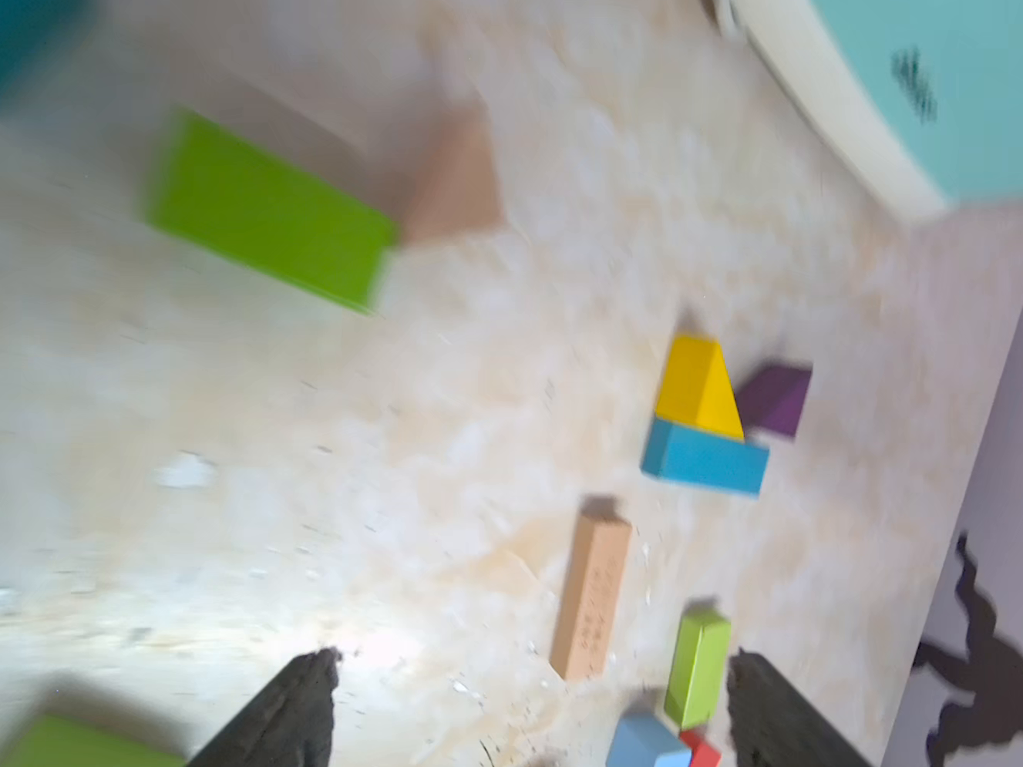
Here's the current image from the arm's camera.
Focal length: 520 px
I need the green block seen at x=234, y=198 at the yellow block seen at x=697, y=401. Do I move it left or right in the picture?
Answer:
Right
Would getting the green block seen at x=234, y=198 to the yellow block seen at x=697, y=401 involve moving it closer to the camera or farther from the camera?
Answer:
Farther
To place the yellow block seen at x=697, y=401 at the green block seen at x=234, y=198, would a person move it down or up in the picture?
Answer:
Up
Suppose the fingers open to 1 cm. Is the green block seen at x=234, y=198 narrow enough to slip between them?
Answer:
Nope
